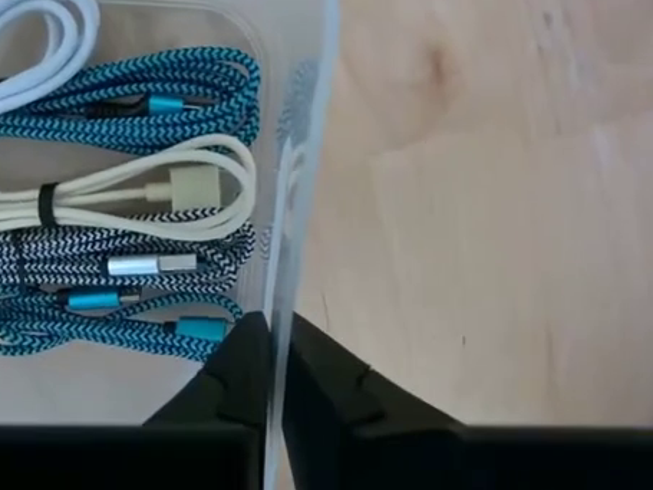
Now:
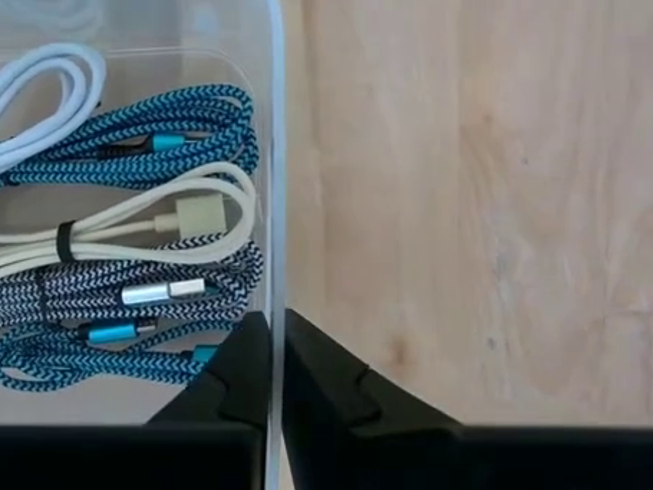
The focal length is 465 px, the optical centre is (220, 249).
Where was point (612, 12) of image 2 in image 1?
out of view
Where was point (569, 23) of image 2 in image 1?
out of view
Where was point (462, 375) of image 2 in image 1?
[491, 53]
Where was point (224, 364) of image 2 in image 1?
on the gripper
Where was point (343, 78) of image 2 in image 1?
out of view
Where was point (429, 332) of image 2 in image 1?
[443, 10]
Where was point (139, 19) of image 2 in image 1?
out of view
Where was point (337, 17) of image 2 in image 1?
out of view
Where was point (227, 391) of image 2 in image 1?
on the gripper
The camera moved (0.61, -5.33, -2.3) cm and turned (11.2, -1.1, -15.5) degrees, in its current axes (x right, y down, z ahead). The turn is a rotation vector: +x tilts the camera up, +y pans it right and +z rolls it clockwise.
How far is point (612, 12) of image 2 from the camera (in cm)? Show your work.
Match in image 1: out of view, so can't triangulate
Depth: about 14.6 cm
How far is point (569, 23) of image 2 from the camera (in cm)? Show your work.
Match in image 1: out of view, so can't triangulate
Depth: about 14.8 cm
